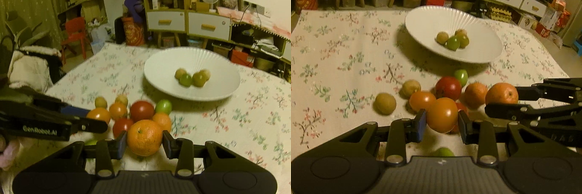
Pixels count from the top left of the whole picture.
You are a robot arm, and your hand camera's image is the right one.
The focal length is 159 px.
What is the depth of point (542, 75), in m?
0.347
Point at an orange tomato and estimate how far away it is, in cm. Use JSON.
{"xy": [442, 114], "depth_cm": 14.5}
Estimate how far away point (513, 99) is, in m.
0.171
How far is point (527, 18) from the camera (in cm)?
151.2
